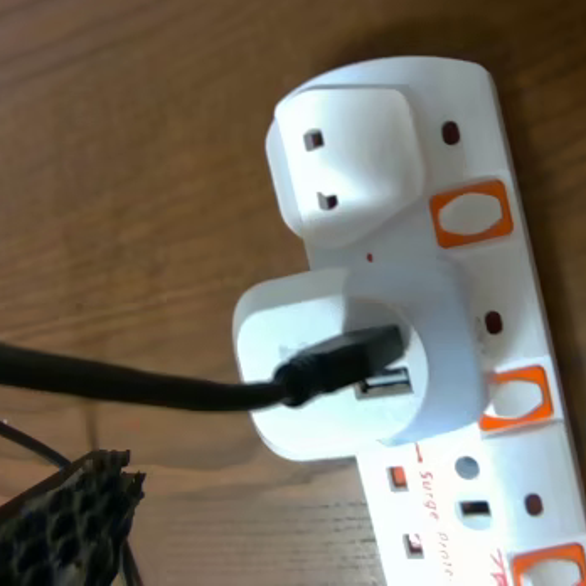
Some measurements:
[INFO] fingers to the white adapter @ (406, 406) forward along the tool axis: 3 centimeters
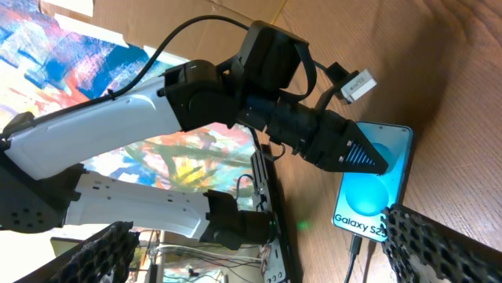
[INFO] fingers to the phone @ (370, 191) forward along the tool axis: 19 centimeters
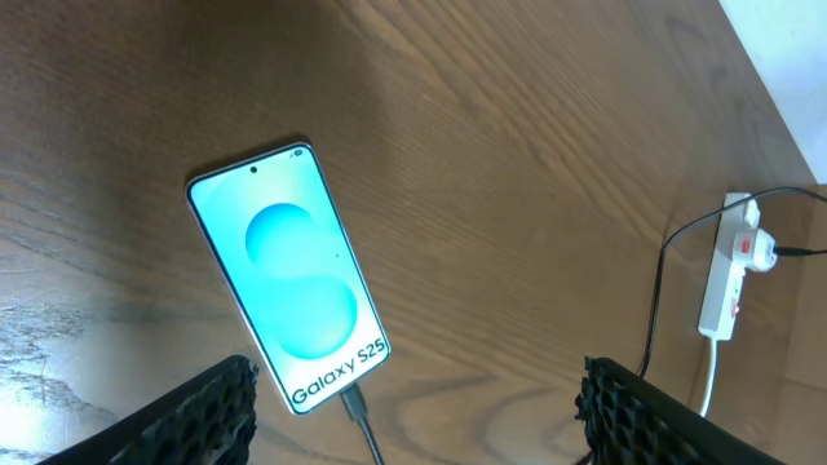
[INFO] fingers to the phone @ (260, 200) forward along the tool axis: 13 centimeters
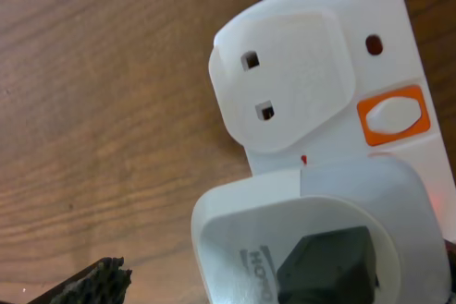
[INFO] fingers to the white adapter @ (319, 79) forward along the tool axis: 3 centimeters
